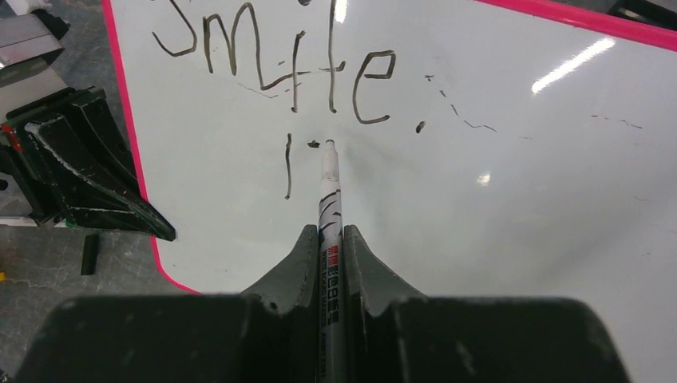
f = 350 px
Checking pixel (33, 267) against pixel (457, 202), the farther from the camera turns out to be pixel (33, 267).
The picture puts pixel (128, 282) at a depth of 361 mm.
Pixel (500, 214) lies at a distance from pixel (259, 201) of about 154 mm.
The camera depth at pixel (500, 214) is 187 mm.
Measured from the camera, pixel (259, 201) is 241 mm away.
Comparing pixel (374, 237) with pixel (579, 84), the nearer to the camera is pixel (579, 84).
